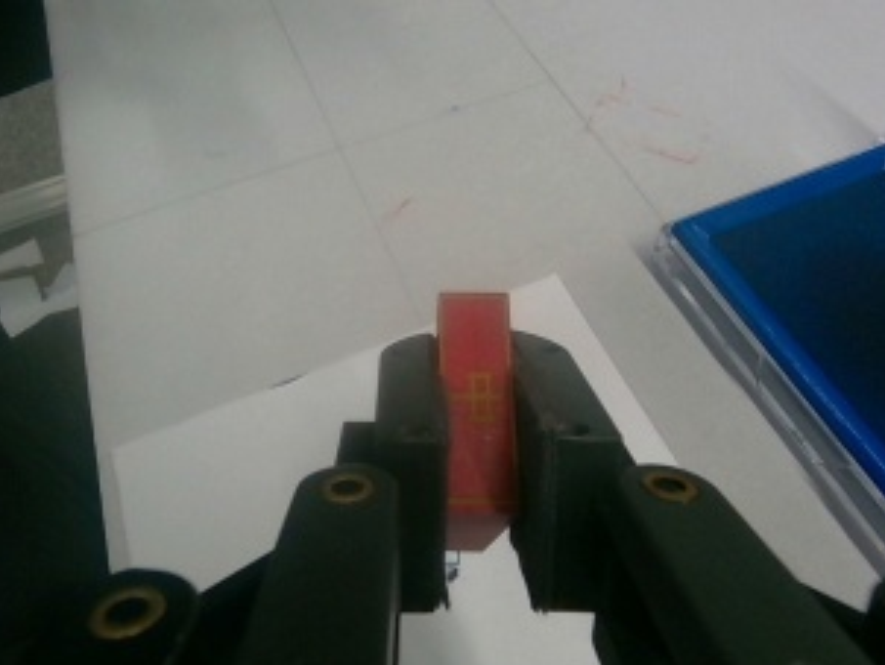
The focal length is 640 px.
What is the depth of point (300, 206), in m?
0.236
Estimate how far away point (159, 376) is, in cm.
20.4
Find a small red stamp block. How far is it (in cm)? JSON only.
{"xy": [476, 332], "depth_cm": 9.9}
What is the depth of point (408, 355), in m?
0.102
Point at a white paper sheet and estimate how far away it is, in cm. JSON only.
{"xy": [209, 476], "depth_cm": 18.5}
